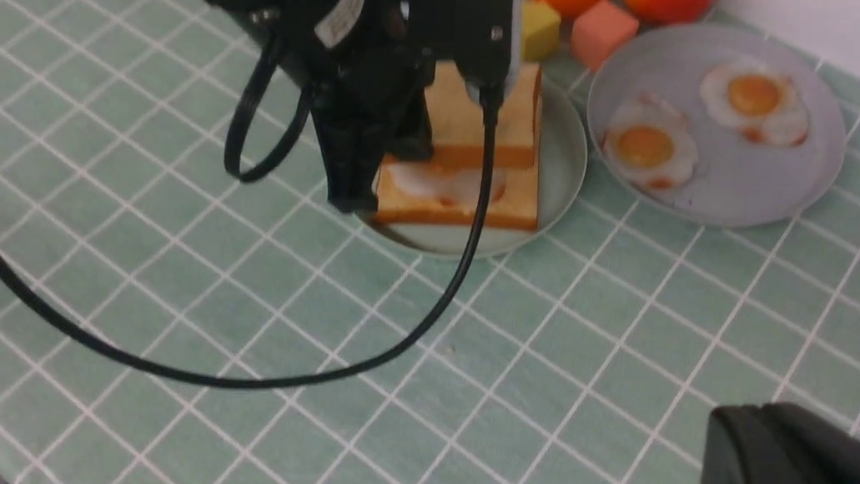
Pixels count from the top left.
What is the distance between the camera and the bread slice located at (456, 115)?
It's about 50.7 cm away.
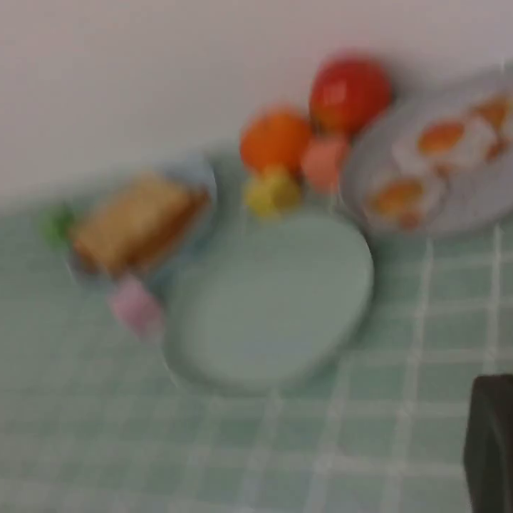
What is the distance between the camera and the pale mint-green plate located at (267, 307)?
It's about 52.6 cm away.
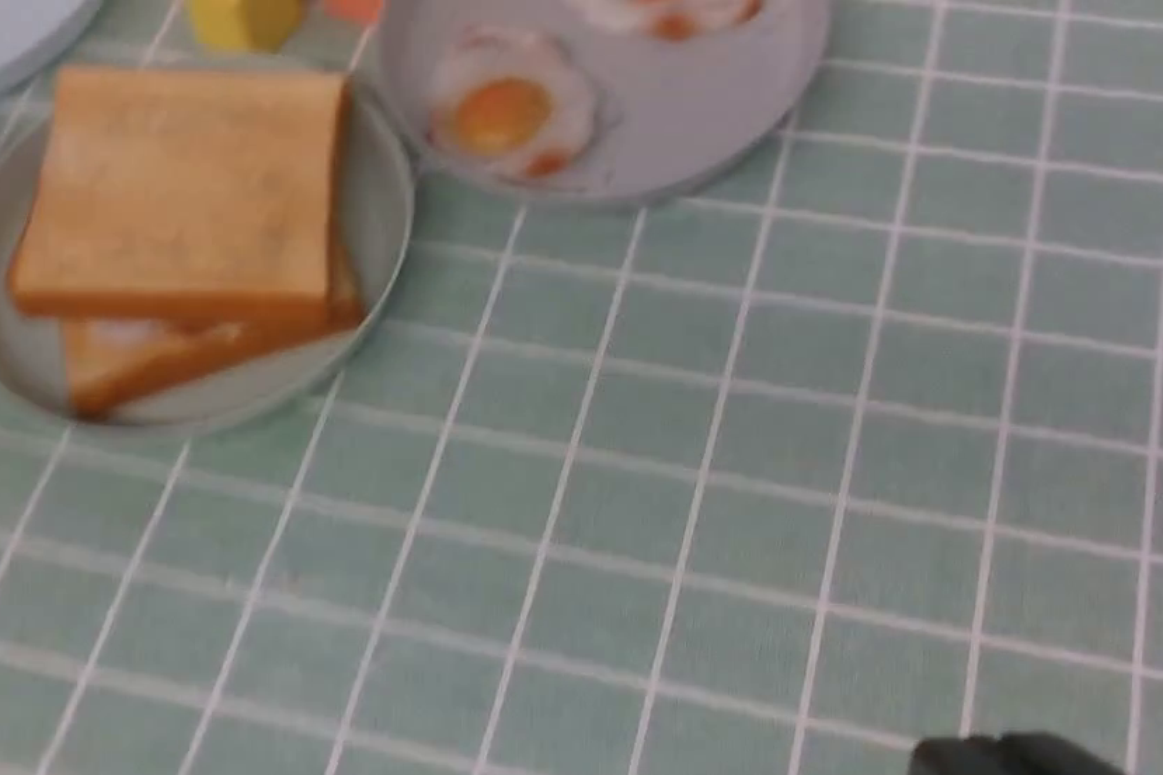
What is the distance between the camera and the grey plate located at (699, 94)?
It's about 52.3 cm away.
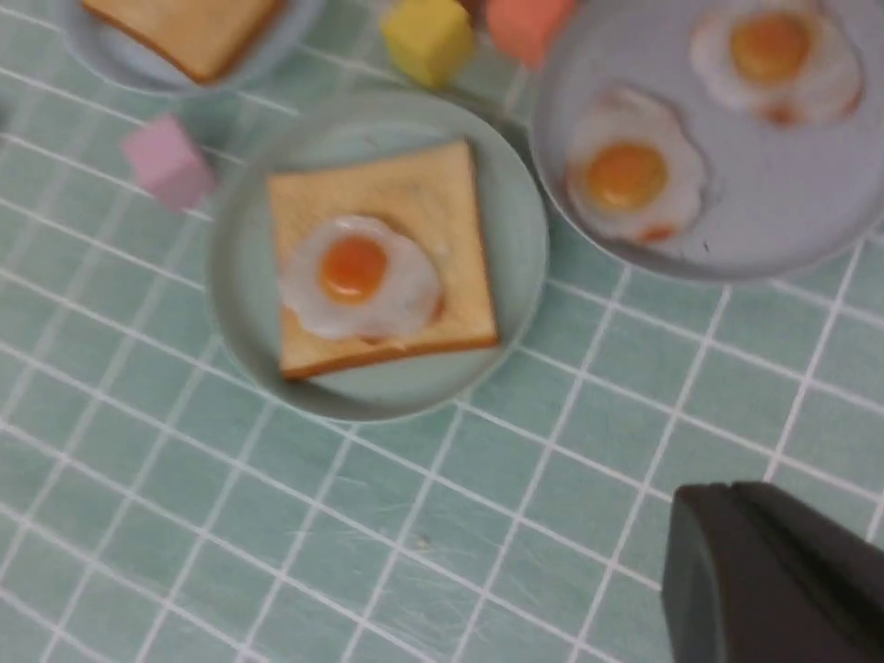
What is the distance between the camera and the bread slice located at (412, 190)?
It's about 45.0 cm away.
